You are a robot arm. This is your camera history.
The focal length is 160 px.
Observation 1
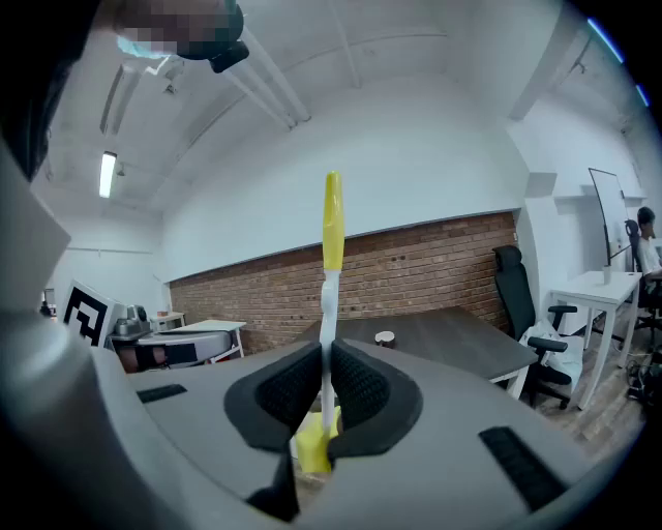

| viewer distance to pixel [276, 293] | 1476 mm |
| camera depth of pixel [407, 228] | 1135 mm |
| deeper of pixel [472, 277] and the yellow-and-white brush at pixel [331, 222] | Pixel [472, 277] |
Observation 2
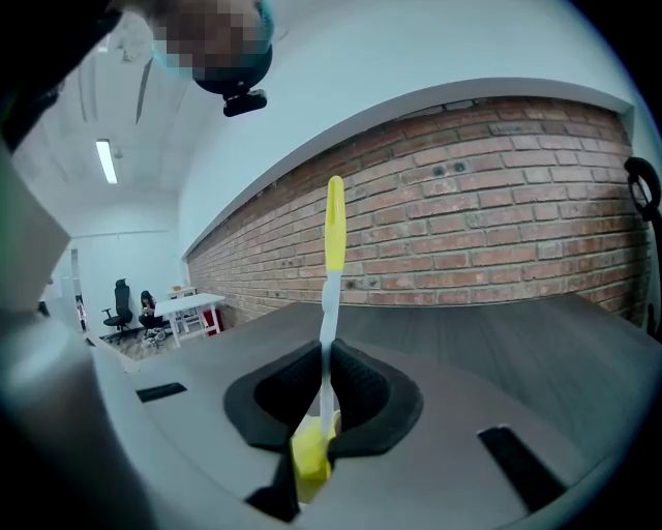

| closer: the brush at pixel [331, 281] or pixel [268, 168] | The brush at pixel [331, 281] |
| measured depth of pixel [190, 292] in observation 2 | 2266 mm |
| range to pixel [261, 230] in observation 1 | 1398 mm |
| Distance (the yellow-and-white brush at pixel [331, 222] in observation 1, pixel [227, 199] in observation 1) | 2072 mm |
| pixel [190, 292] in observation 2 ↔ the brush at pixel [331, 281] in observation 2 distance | 3418 mm |
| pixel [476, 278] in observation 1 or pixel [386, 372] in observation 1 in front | Pixel [386, 372] in observation 1 |
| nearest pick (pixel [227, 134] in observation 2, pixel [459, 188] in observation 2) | Pixel [459, 188] in observation 2 |
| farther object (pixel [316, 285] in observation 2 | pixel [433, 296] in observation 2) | Pixel [316, 285] in observation 2 |
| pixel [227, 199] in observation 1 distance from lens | 1596 mm |
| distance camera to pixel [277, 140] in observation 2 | 583 mm |
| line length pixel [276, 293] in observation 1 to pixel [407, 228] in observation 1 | 1310 mm |
